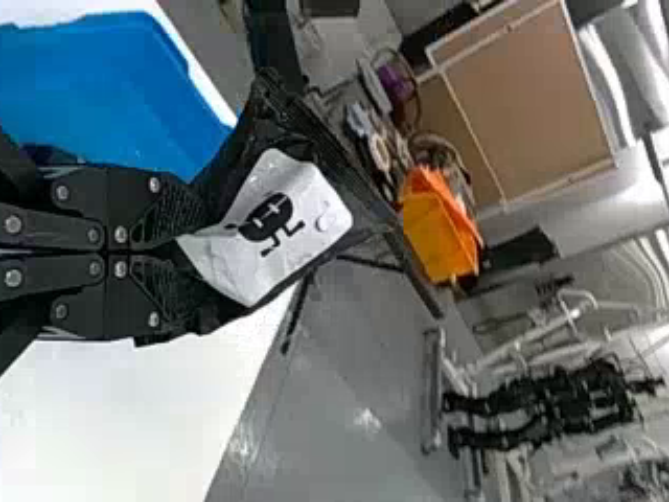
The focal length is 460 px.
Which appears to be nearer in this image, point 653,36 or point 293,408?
point 293,408

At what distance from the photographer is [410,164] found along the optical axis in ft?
5.868

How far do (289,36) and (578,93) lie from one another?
132.71 inches

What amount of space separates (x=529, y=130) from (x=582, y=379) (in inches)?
68.82

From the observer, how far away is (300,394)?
195.4 cm

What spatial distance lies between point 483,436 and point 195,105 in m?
3.041

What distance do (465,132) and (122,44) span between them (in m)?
3.117

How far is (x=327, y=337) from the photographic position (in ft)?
7.587

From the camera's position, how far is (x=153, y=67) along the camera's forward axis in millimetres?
565

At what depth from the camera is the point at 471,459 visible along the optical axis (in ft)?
10.465

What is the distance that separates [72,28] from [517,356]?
345.8cm

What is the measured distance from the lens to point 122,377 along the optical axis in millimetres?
423

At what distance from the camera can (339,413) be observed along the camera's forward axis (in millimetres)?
2146

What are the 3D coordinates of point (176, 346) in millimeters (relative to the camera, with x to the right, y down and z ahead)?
(-167, 102, 489)

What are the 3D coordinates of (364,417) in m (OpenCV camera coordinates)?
(0.157, 0.850, 2.312)

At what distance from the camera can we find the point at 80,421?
0.377m

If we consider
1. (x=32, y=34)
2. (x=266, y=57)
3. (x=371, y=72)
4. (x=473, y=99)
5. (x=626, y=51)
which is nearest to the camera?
(x=266, y=57)

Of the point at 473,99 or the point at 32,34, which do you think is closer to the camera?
the point at 32,34

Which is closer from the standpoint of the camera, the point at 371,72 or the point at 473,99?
the point at 371,72

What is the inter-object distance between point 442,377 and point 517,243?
203.7cm

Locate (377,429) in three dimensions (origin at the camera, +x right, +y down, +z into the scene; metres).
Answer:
(0.226, 0.938, 2.369)

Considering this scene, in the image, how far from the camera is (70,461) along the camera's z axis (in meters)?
0.359

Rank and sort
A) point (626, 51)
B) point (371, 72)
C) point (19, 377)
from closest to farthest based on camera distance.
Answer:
point (19, 377), point (371, 72), point (626, 51)
